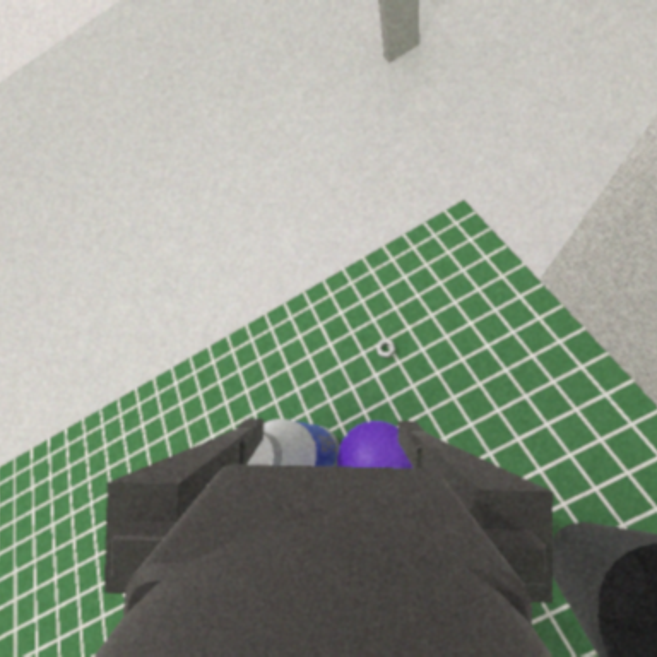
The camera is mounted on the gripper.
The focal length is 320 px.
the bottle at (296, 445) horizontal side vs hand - left
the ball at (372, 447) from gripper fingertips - 9.9 cm
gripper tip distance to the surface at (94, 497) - 36.2 cm
